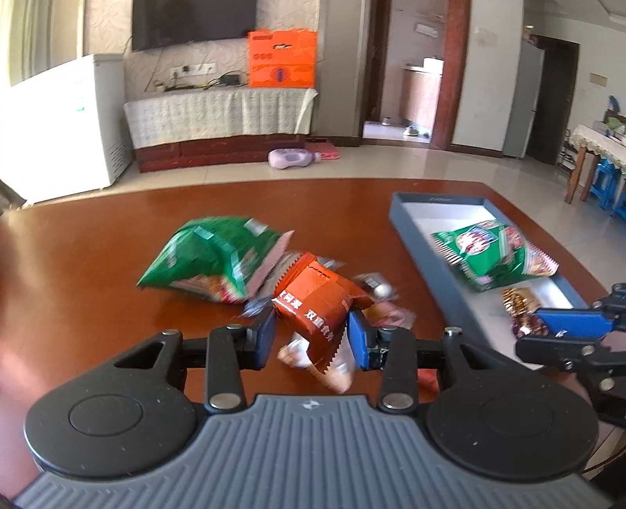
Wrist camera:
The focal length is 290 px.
1. Tell me how far into the scene the spot at <547, 115> sits, measured from the camera. Tell me briefly.
289.9cm or so.
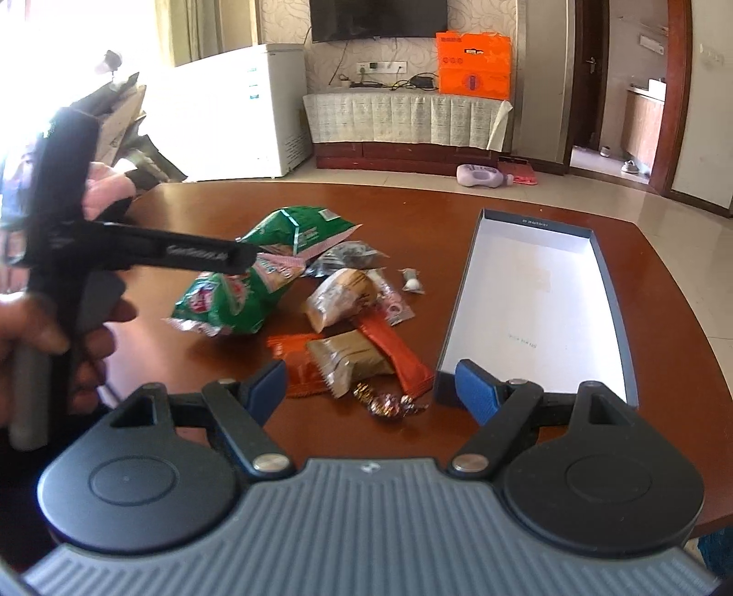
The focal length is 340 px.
2. Tell me how far into the scene the spot at <537, 174> sits, measured from the camera. Tell me briefly.
203.9cm or so.
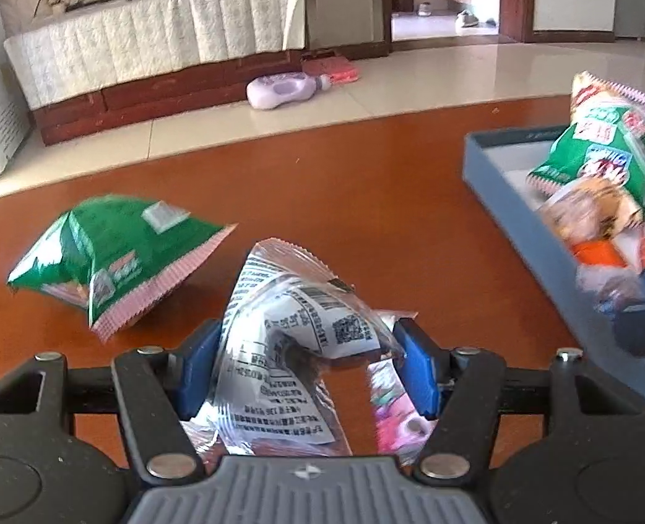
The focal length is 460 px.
3. Tell me how far into the scene the spot at <224, 346> sits, measured from the camera. Tell me briefly.
12.3cm or so.
